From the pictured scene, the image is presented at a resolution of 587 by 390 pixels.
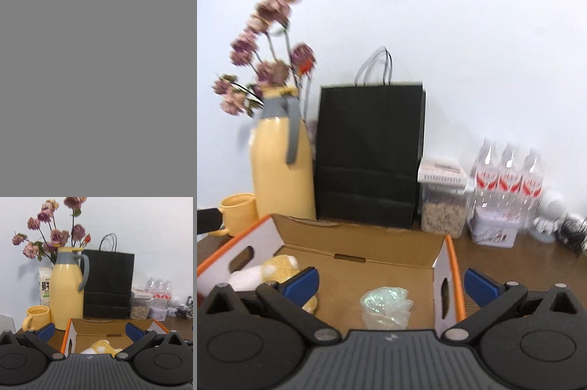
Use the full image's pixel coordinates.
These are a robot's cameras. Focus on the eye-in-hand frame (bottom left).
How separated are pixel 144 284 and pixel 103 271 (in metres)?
0.293

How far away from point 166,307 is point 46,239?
876mm

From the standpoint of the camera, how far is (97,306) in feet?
1.771

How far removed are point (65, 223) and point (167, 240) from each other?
25.83 inches

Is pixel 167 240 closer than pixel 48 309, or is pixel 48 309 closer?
pixel 48 309

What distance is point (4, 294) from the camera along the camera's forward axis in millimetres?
643

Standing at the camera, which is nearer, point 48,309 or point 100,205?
point 48,309

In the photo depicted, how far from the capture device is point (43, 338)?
10.2cm

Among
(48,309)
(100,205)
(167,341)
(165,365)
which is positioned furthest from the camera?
(100,205)

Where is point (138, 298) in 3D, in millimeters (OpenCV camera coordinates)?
(199, 22, 492)

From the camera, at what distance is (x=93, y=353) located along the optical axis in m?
0.238

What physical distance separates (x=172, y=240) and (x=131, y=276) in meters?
0.457

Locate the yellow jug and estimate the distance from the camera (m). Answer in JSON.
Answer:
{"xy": [67, 295], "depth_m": 0.378}

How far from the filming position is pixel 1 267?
59.5cm

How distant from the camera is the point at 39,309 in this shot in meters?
0.417

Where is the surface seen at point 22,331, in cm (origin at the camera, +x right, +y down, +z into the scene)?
(-28.4, 14.8, 34.1)

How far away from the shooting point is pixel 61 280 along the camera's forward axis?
36.7cm

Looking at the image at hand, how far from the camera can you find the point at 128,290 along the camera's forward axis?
52.0cm
